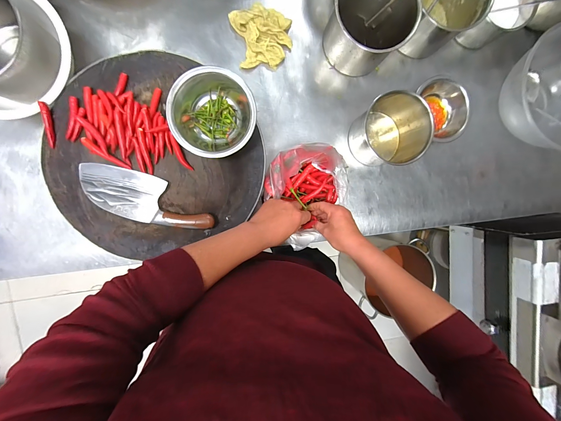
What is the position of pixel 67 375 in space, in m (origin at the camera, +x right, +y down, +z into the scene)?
(-0.155, 0.120, 0.174)

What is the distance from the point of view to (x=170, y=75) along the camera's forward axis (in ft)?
1.52

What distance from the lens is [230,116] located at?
0.48 metres

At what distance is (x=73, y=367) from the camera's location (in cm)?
17.9

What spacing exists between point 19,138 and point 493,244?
4.389 feet

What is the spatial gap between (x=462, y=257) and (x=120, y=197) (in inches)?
45.74

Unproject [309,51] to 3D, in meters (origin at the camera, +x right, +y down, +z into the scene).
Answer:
(0.071, -0.383, 0.572)

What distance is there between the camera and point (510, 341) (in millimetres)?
775

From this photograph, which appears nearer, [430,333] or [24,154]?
[430,333]

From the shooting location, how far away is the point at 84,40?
19.99 inches

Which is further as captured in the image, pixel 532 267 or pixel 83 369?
pixel 532 267

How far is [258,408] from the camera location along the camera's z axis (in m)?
0.17

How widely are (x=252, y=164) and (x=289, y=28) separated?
35.1 centimetres

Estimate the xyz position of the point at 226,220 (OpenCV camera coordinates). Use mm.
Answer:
(-113, 20, 496)

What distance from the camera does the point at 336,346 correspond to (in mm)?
245

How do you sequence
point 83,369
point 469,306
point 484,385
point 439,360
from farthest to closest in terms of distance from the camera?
1. point 469,306
2. point 439,360
3. point 484,385
4. point 83,369

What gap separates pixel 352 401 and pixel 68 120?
60.3 cm

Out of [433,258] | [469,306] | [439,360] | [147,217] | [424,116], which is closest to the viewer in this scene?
[439,360]

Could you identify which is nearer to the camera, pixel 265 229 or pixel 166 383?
pixel 166 383

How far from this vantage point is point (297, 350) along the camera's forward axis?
237 millimetres

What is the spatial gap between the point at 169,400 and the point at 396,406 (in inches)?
7.07

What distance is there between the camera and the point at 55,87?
0.43 m

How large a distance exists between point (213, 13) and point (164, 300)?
2.012ft
